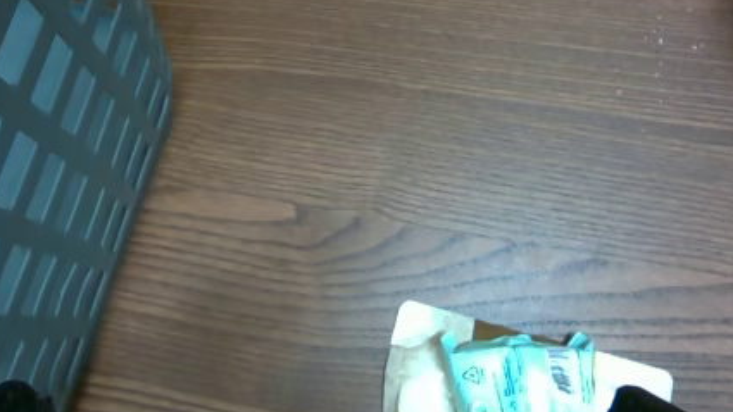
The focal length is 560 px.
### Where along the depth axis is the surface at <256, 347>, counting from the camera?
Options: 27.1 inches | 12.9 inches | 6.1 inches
12.9 inches

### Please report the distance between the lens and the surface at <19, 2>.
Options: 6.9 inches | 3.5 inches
6.9 inches

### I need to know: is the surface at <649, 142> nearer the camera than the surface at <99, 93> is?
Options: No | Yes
No

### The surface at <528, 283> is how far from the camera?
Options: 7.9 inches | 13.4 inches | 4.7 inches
13.4 inches

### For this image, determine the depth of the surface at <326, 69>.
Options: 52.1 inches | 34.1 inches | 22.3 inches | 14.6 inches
14.6 inches

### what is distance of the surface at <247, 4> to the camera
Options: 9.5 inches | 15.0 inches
15.0 inches

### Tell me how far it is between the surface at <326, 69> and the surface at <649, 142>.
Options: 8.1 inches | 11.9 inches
8.1 inches

